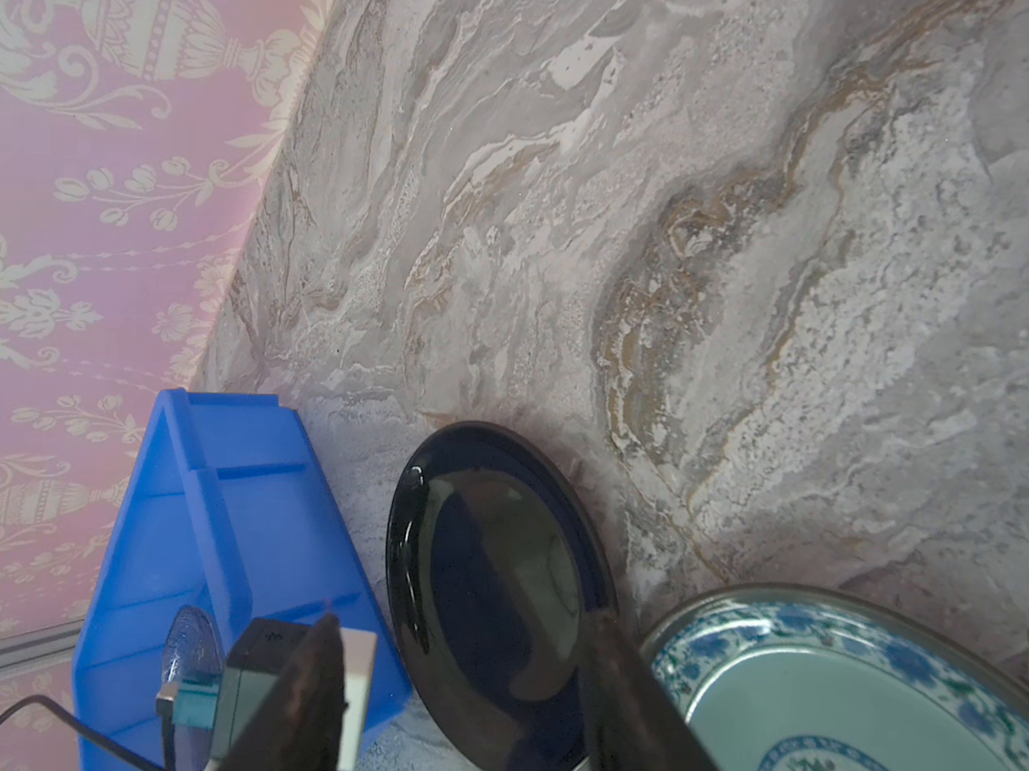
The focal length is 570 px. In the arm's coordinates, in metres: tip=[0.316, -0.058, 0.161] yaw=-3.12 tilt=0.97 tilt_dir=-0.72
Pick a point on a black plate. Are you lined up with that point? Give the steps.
Black plate: pixel (487, 597)
Going straight down, the gripper lands at: (779, 523)
Offset right in the picture ≈ -0.136 m
Offset up in the picture ≈ -0.052 m
Picture right, in the arm's axes = (cos(yaw), sin(yaw)) = (cos(-3.12), sin(-3.12)) = (-1.000, -0.022)
Picture up, in the arm's axes = (-sin(yaw), cos(yaw)) = (0.022, -1.000)
Move = offset right · picture right + offset up · picture up = -0.136 · (-1.000, -0.022) + (-0.052) · (0.022, -1.000) = (0.135, 0.055) m
New position = tip + move = (0.316, -0.058) + (0.135, 0.055) = (0.451, -0.003) m
Distance to move = √(0.135² + 0.055²) = 0.146 m
Lined up (within 0.02 m)? 0.146 ≥ 0.02, so no
